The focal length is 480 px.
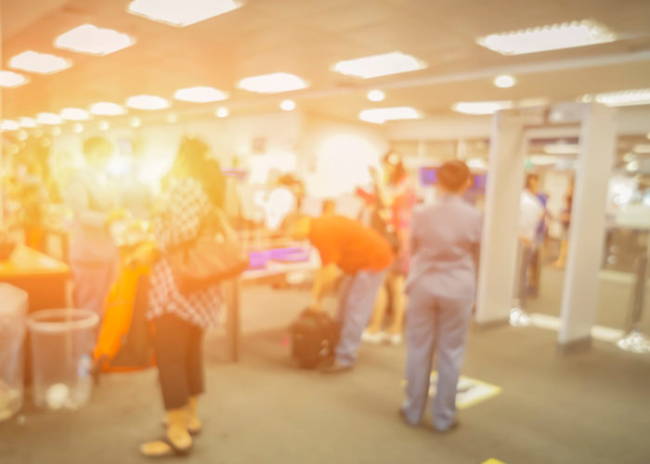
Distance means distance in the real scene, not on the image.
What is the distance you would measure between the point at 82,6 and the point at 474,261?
12.9 feet

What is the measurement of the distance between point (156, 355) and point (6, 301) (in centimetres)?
110

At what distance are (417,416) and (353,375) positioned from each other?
84 centimetres

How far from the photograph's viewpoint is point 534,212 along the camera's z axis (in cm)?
568

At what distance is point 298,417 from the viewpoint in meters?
2.93

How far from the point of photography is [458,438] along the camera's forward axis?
2754 millimetres

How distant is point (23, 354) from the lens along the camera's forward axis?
3.03 metres

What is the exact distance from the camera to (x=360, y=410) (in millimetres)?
3059

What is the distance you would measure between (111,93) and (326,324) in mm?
6880

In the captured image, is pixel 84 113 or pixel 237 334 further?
pixel 84 113

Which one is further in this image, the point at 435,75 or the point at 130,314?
the point at 435,75

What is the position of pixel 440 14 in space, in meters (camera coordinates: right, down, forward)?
(0.98, -1.86, 4.08)

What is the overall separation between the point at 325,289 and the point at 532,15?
9.43 feet

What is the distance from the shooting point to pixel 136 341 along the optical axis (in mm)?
2418

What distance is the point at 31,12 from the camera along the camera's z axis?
4.12 meters

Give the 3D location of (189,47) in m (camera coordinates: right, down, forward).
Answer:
(-1.50, -2.05, 5.32)

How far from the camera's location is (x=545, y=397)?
135 inches

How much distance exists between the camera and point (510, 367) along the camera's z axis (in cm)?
399

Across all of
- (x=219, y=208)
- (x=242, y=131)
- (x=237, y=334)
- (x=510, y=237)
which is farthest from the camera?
(x=242, y=131)

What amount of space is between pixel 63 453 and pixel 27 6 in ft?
11.8

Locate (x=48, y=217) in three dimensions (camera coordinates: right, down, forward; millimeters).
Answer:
(-3235, -169, 5605)

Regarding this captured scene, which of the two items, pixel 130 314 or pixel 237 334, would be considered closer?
pixel 130 314

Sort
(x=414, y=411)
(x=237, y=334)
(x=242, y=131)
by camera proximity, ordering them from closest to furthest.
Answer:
(x=414, y=411)
(x=237, y=334)
(x=242, y=131)
